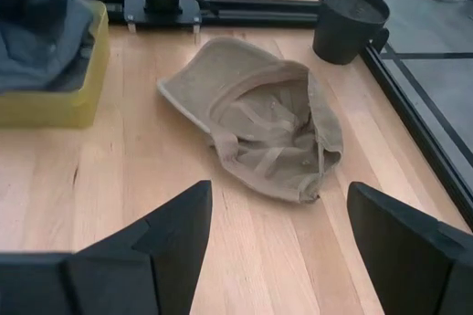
Input: Which direction and how far sideways to align the fingertips with the tan hat near <247, 94>? Tell me briefly.
Output: About 19 millimeters left, I think.
Input: how far ahead along the gripper direction is the tan hat near <247, 94>
Tell me briefly.
Output: About 349 millimeters along the axis.
